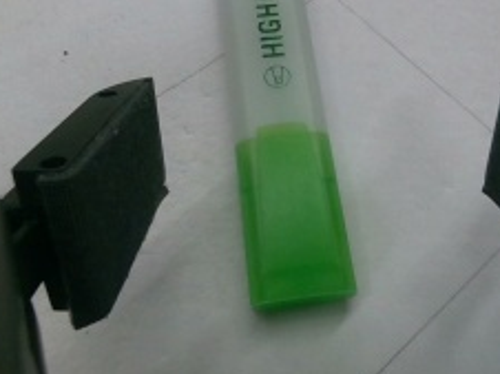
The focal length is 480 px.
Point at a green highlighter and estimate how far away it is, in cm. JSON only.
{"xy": [299, 262], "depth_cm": 10.9}
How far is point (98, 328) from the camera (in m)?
0.112
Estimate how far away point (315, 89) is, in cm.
13.2
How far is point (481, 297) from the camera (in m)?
0.116
